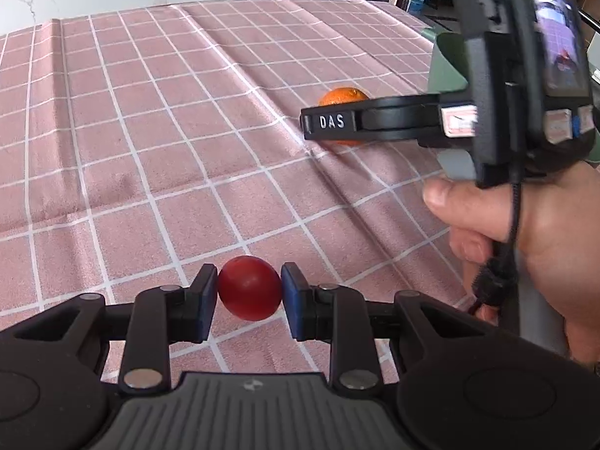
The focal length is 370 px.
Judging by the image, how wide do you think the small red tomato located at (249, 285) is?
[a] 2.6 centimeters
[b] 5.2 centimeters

a

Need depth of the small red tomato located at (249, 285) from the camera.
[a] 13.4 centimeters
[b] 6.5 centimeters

a

